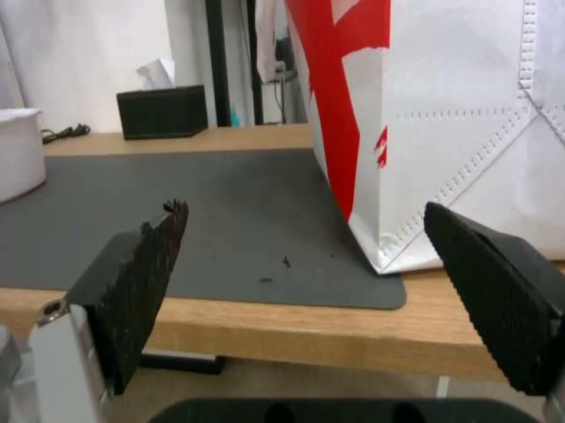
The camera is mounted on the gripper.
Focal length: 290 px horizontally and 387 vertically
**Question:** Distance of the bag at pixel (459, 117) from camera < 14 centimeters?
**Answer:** no

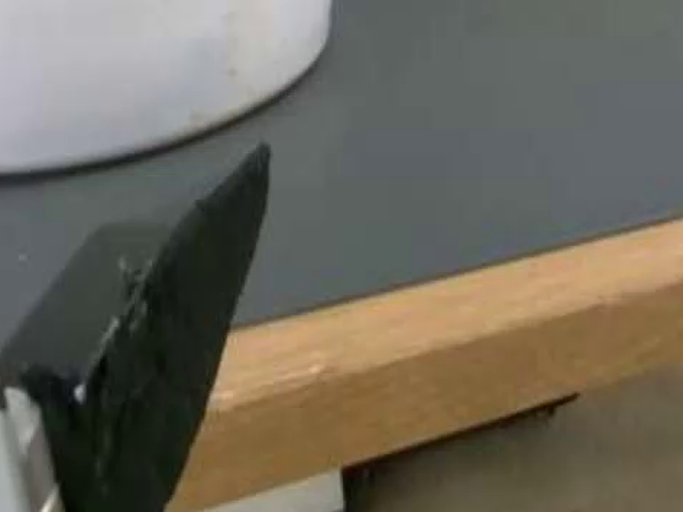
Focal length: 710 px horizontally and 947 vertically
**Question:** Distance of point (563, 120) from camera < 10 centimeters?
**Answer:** no

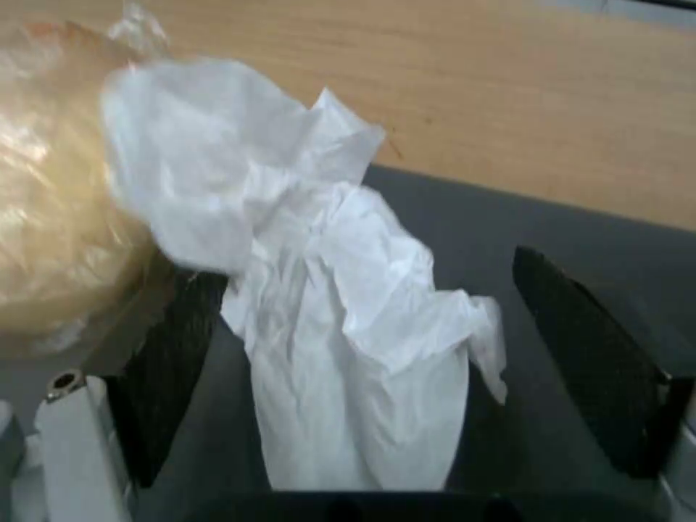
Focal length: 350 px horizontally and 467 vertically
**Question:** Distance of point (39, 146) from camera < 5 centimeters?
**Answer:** no

